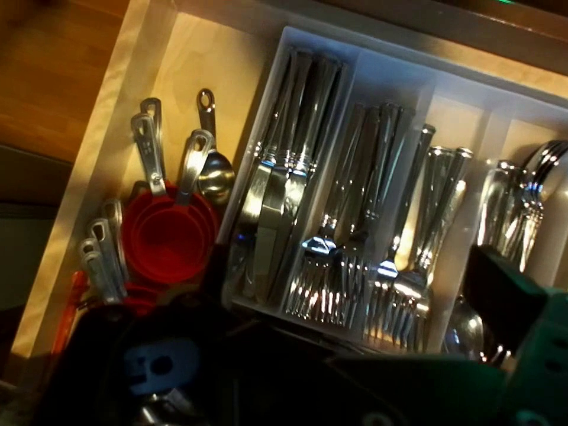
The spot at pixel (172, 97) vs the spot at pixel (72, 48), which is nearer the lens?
The spot at pixel (172, 97)
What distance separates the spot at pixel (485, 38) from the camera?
35.5 centimetres
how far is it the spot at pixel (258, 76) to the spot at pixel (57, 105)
99.7 centimetres
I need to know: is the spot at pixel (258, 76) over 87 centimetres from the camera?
No
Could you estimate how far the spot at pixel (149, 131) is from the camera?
38.6 centimetres
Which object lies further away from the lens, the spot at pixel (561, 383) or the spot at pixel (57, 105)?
The spot at pixel (57, 105)
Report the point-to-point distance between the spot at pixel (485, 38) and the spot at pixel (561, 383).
33.9 centimetres
